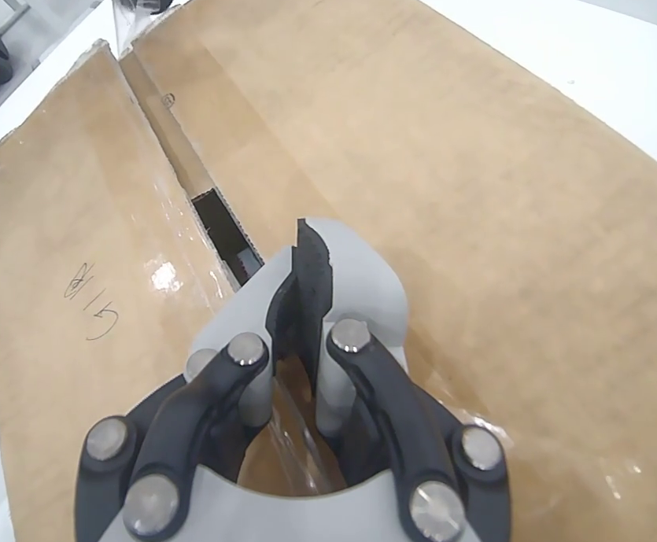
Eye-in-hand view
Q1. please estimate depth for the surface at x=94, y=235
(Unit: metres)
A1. Roughly 0.151 m.

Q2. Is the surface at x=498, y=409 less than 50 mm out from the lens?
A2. No

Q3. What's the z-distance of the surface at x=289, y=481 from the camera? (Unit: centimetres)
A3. That's 10.7 cm.

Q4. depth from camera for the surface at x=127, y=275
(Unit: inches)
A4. 5.5 in or so.

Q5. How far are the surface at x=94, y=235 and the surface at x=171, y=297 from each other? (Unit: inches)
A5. I get 2.1 in.

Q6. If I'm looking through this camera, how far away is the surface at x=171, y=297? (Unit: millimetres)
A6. Estimated at 132 mm.

